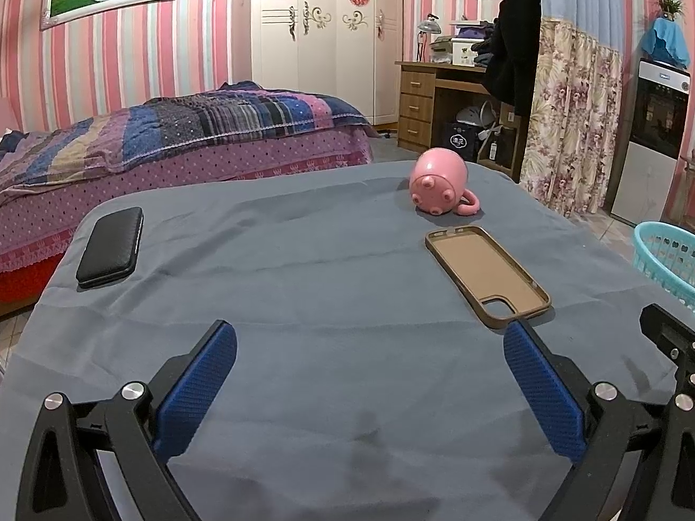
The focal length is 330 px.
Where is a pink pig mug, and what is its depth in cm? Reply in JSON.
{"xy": [440, 175], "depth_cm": 40.4}
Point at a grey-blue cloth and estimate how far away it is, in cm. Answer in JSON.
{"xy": [369, 438], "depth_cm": 16.8}
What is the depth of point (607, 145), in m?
1.332
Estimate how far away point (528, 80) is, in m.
1.501
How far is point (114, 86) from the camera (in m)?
2.003
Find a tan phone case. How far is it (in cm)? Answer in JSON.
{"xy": [475, 261], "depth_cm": 32.8}
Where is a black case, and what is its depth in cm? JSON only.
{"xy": [110, 256], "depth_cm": 29.1}
